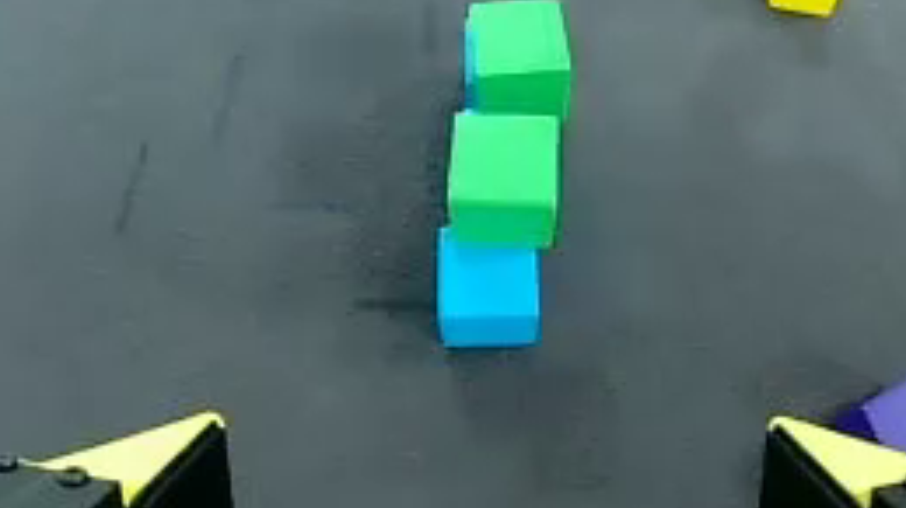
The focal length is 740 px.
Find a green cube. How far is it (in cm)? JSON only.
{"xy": [501, 152], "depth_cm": 20.9}
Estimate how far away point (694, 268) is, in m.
0.251
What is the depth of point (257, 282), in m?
0.252
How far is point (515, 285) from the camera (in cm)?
21.8
